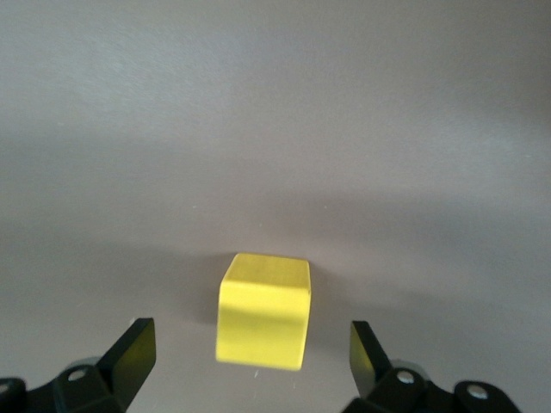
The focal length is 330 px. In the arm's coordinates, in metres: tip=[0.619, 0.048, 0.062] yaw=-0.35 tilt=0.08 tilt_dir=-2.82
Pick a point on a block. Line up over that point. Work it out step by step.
Block: pixel (264, 288)
Going straight down, the gripper lands at: (259, 313)
Error right in the image ≈ 0.004 m
Error up in the image ≈ 0.013 m
Image right, in the arm's axes = (cos(yaw), sin(yaw)) = (cos(-0.35), sin(-0.35)) = (0.939, -0.343)
Image up, in the arm's axes = (-sin(yaw), cos(yaw)) = (0.343, 0.939)
Move = error right × image right + error up × image up = 0.004 × (0.939, -0.343) + 0.013 × (0.343, 0.939) = (0.008, 0.011) m
New position = tip + move = (0.619, 0.048) + (0.008, 0.011) = (0.627, 0.059) m
Distance to move = √(0.008² + 0.011²) = 0.014 m
Lined up already (within 0.02 m)? 0.014 < 0.02, so yes
